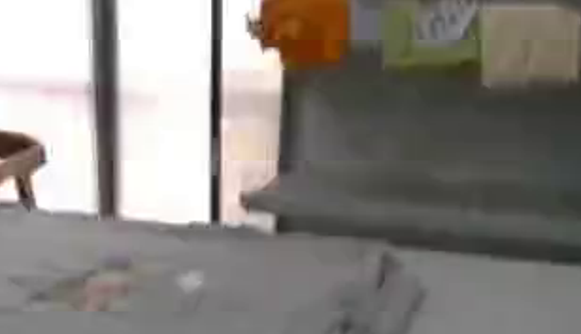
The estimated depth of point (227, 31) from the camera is 126.9 cm.
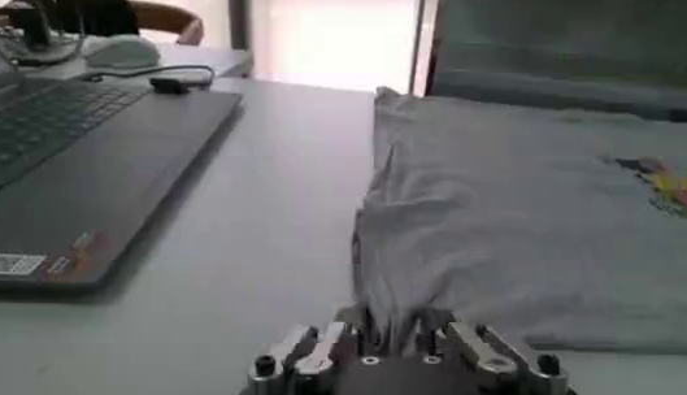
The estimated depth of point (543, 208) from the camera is 34.8 cm.
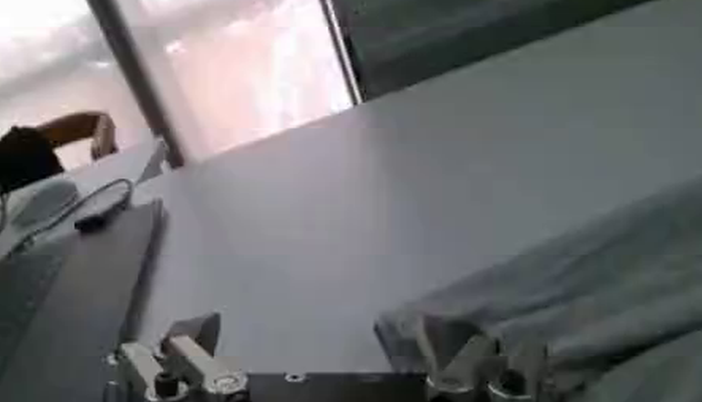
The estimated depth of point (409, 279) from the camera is 35.0 cm.
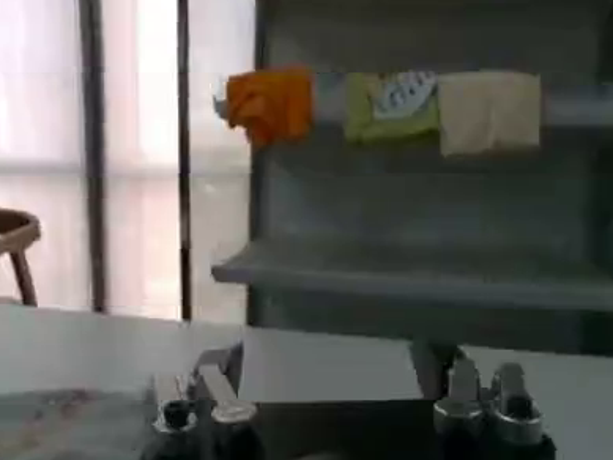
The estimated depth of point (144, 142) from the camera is 184.6 cm.
